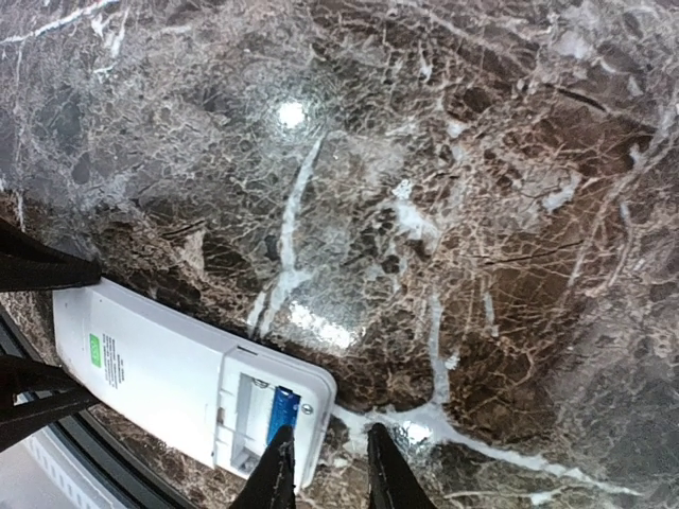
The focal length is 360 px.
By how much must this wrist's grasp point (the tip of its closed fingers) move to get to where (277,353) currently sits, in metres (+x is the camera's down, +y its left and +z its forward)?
(-0.019, 0.018, 0.023)

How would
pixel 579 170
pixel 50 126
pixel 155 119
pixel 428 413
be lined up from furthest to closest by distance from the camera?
pixel 50 126
pixel 155 119
pixel 428 413
pixel 579 170

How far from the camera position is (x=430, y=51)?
0.099 metres

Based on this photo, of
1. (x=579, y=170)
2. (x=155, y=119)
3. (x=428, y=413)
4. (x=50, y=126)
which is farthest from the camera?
(x=50, y=126)

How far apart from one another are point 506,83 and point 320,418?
12.1 centimetres

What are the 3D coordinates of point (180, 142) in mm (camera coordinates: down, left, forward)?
(-44, 58, 128)

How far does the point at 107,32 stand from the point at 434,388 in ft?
0.719

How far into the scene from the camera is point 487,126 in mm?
97

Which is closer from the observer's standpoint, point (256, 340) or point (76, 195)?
point (256, 340)

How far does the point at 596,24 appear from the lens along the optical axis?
81 millimetres

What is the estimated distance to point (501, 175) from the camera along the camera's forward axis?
97 millimetres

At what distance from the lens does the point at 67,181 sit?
15.3 cm

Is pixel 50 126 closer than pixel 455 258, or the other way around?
pixel 455 258

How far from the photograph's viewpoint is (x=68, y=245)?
156 mm

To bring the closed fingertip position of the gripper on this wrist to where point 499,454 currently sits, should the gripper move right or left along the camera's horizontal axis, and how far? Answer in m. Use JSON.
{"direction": "right", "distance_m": 0.058}

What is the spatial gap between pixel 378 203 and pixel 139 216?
0.099 meters

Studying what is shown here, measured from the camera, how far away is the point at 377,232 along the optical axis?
0.110 metres

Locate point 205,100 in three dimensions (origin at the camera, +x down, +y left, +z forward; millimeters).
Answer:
(-59, 47, 124)

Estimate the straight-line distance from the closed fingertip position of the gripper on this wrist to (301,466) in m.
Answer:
0.030

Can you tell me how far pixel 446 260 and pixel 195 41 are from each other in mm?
127

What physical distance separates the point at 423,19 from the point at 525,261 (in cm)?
8.3

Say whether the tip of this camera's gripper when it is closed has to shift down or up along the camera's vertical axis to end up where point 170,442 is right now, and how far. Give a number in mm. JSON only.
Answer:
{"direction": "down", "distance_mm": 23}

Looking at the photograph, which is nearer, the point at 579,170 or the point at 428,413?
the point at 579,170

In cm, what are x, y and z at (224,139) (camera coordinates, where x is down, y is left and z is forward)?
(-4.2, 3.8, 12.2)

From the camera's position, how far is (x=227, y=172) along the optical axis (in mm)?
123

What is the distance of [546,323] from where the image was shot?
3.79 inches
